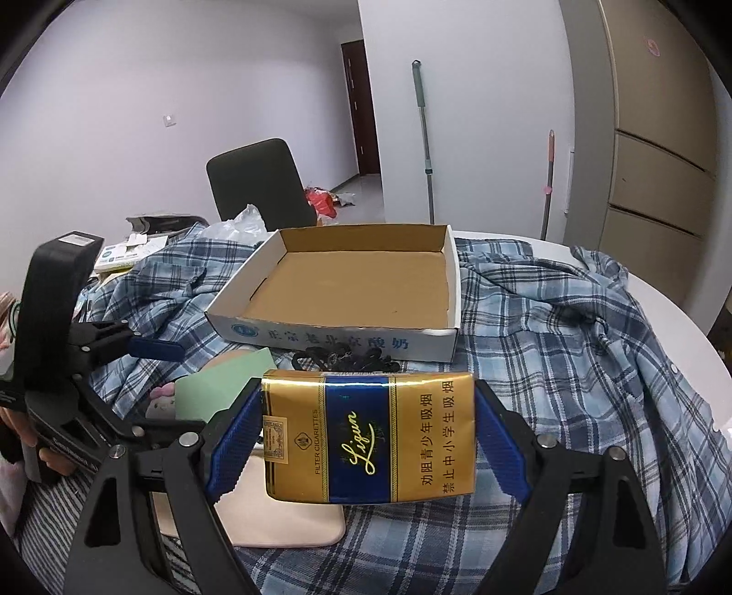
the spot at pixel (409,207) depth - 54 inches.
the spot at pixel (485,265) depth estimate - 12 inches.
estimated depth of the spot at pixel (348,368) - 8 inches.
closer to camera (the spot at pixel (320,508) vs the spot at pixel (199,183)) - The spot at pixel (320,508).
